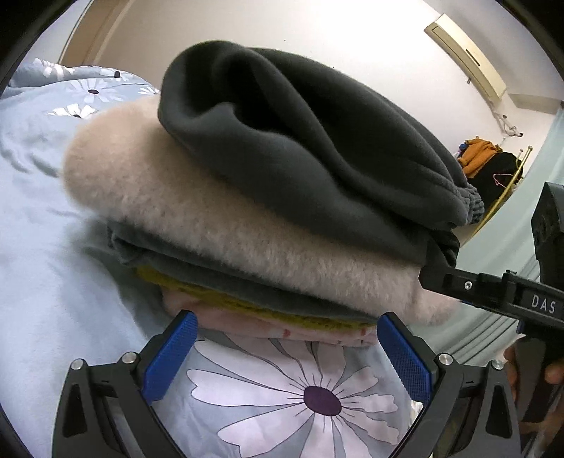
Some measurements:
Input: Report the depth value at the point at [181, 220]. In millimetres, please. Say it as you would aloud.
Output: eighty-two millimetres
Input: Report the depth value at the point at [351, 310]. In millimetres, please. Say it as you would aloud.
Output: one hundred thirty-five millimetres
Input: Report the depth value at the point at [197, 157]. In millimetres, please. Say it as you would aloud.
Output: seventy-two millimetres
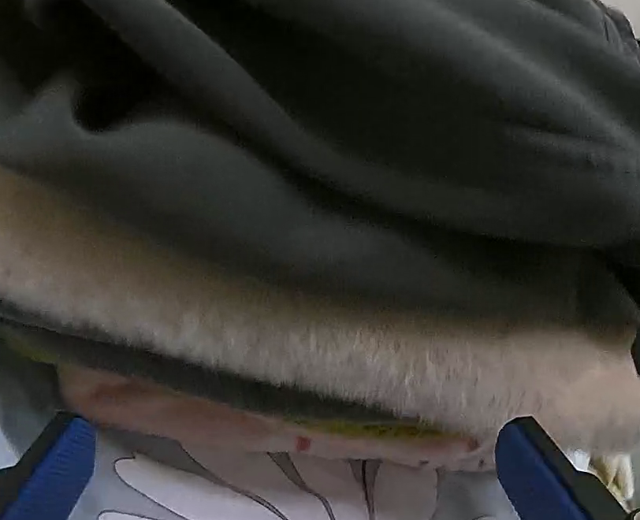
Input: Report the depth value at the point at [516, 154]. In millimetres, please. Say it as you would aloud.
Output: one hundred two millimetres
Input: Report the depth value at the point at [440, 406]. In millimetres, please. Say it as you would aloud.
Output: one hundred thirty-nine millimetres
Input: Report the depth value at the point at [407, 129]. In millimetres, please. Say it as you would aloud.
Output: one hundred two millimetres
